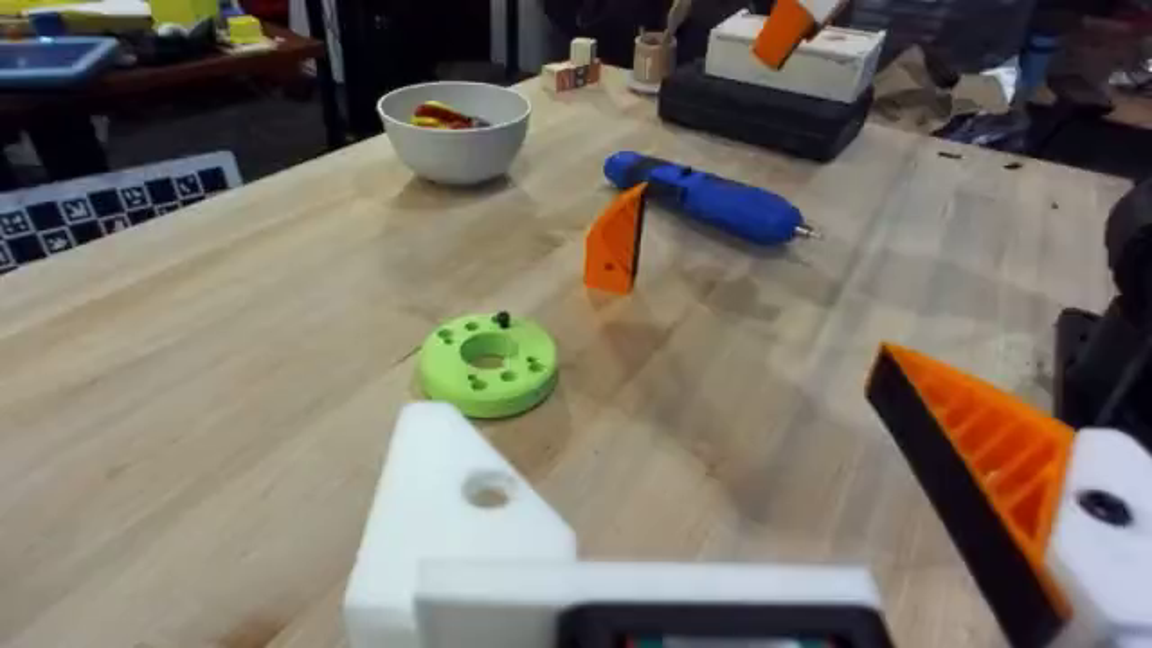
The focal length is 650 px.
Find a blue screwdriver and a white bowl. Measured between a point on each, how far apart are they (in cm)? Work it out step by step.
Blue screwdriver: pixel (729, 206), depth: about 58.8 cm
White bowl: pixel (465, 155), depth: about 61.4 cm
Difference across the image: about 24.7 cm
Depth difference = 61.4 - 58.8 = 2.6 cm
Total distance = sqrt(difference across the image^2 + depth difference^2) = sqrt(24.7^2 + 2.6^2) = 24.8 cm
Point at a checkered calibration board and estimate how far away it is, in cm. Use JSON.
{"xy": [58, 215], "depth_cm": 128.6}
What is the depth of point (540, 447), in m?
0.385
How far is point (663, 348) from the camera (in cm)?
46.8
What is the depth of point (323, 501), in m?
0.347
